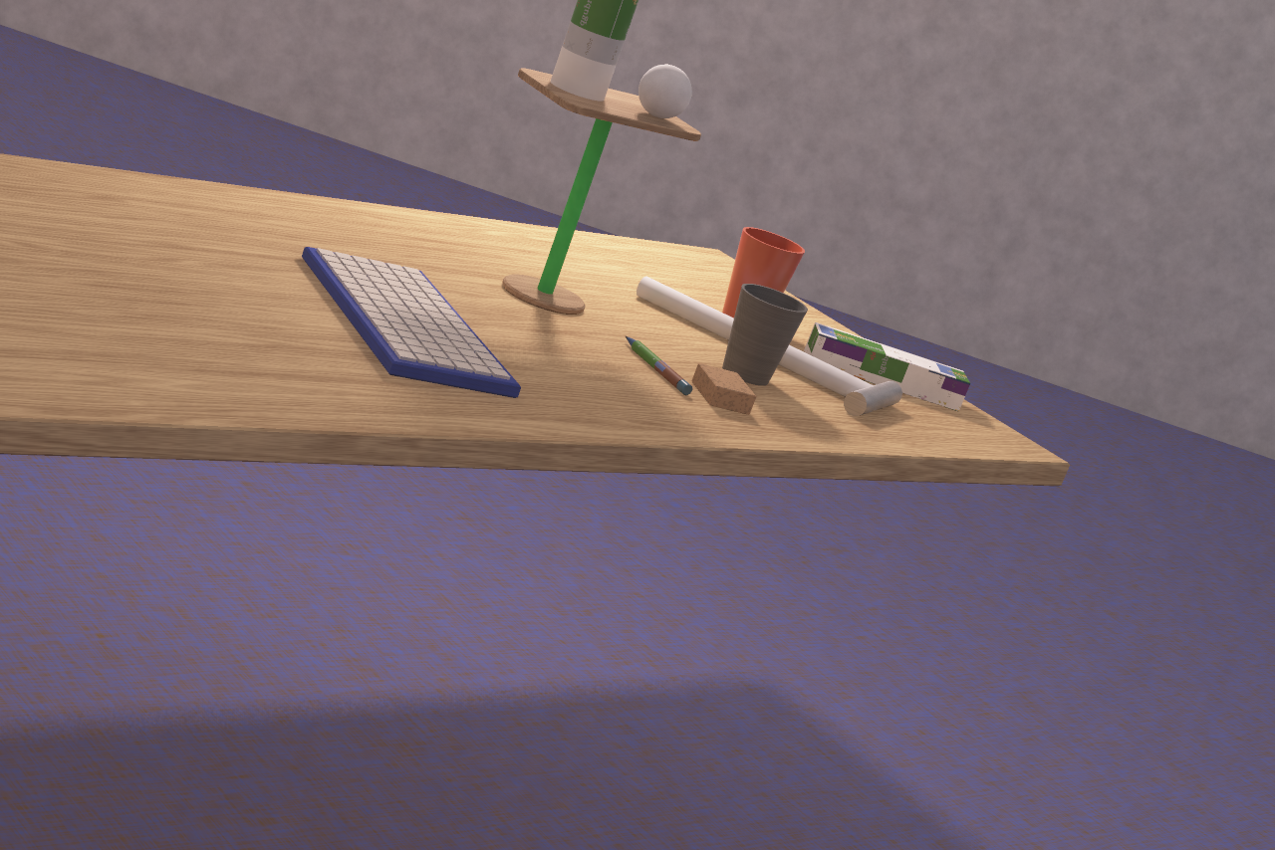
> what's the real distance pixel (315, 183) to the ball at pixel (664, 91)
Approximately 2.86 m.
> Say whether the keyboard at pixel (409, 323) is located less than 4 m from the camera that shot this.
Yes.
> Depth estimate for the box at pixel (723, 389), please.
Roughly 2.22 m from the viewpoint.
